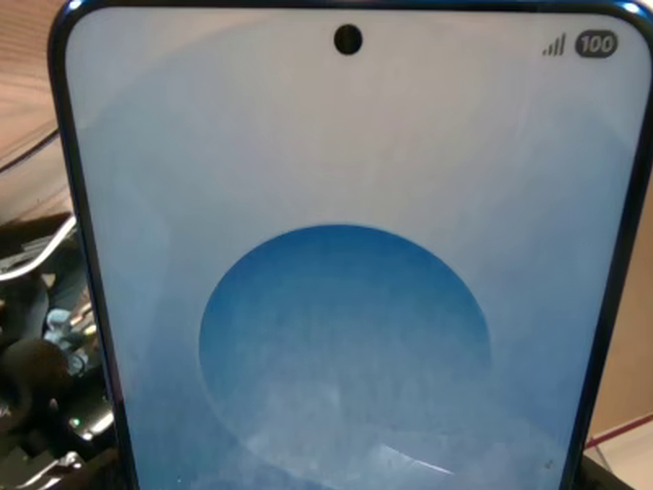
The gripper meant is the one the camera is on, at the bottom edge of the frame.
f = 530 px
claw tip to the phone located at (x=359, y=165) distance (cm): 6
